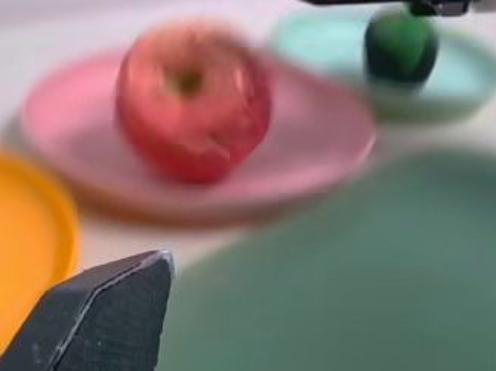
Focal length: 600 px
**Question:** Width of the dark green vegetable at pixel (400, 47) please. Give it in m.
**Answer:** I'd estimate 0.054 m.

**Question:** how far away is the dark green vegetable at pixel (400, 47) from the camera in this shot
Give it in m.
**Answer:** Roughly 0.434 m.

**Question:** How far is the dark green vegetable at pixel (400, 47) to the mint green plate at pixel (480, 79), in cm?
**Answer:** Roughly 9.3 cm.

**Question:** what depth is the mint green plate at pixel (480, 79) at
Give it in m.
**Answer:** Approximately 0.491 m.

